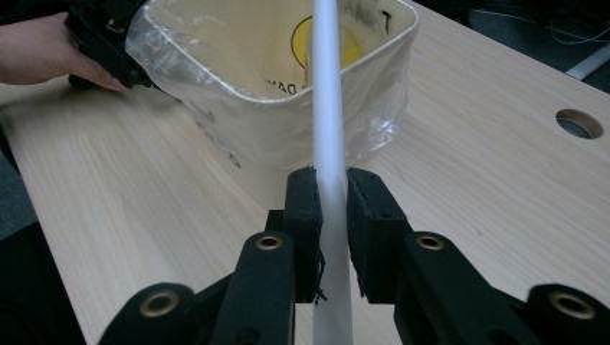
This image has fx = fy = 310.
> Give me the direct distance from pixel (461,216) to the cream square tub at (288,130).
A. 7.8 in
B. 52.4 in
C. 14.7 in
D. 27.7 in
A
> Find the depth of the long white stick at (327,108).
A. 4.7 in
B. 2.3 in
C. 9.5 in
A
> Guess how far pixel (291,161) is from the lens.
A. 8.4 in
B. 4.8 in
A
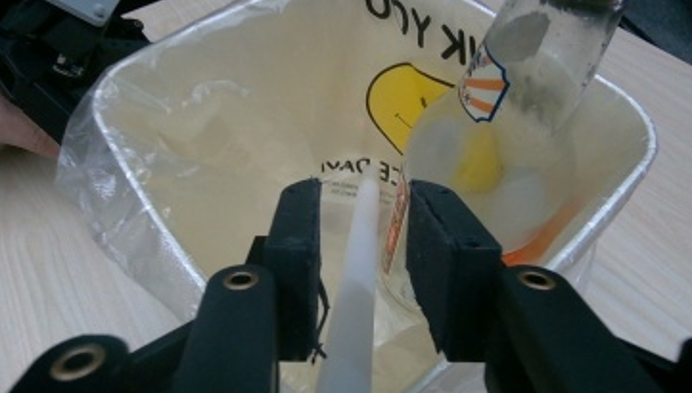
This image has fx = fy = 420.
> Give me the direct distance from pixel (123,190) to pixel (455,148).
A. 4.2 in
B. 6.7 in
A
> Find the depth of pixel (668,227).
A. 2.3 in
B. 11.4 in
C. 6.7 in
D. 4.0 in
B
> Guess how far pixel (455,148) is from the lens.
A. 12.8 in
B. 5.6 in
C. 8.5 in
B
